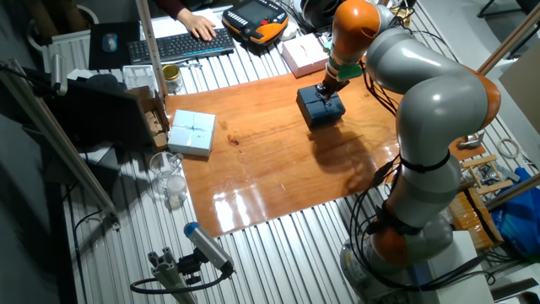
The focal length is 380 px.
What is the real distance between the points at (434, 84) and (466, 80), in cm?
6.0
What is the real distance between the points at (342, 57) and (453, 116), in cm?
46.8
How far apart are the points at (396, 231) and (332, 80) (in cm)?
55.7
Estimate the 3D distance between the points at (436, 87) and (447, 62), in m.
0.123
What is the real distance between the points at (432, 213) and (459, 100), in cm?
28.7
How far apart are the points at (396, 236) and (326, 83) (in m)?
0.585
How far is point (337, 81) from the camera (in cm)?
126.5
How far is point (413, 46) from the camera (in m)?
0.878
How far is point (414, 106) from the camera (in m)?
0.762
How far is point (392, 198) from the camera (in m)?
0.952
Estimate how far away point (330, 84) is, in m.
1.312
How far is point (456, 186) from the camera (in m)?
0.863
